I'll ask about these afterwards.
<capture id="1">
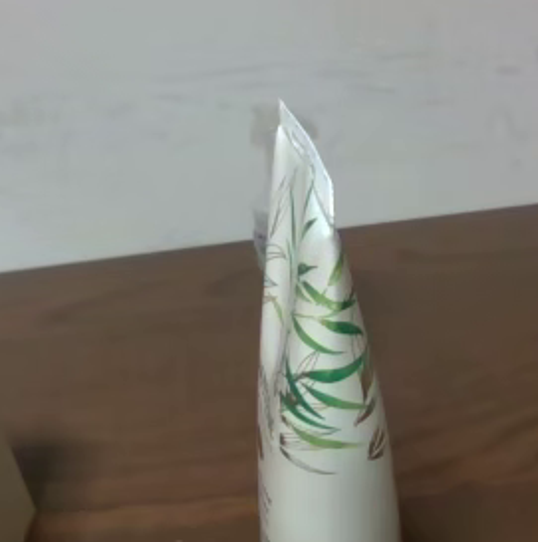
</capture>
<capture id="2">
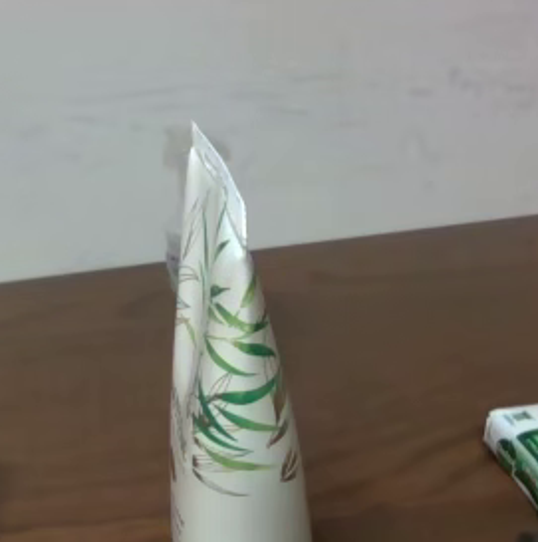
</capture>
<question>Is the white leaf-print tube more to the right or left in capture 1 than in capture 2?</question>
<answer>right</answer>
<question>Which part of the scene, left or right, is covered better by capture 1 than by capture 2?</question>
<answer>left</answer>
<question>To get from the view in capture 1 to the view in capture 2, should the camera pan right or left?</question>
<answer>right</answer>
